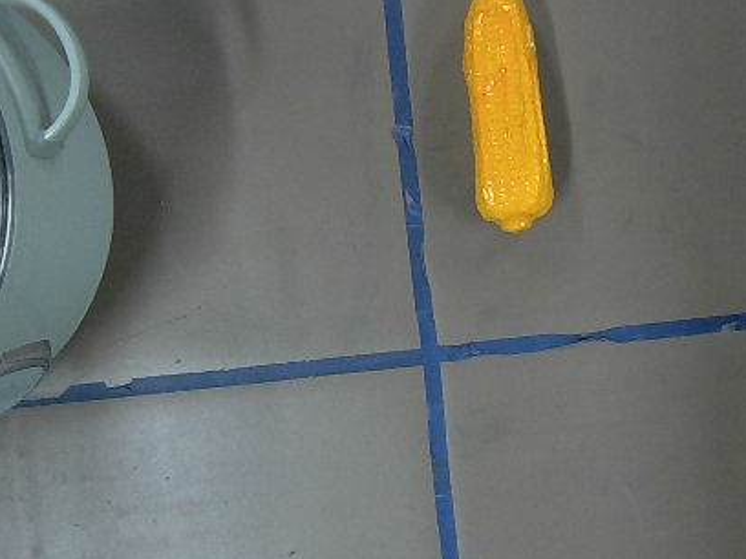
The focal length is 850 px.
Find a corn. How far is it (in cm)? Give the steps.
Pixel: (514, 179)
Edges: (470, 107), (540, 100)
Apparent span = √((540 - 470)² + (107 - 100)²) = 70 px
Physical span ≈ 3.7 cm
Depth = focal length × physical span / apparent span = 850 × 3.7 / 70 = 44.9 cm
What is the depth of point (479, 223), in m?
0.490
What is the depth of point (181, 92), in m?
0.479
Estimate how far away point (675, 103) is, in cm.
48.8
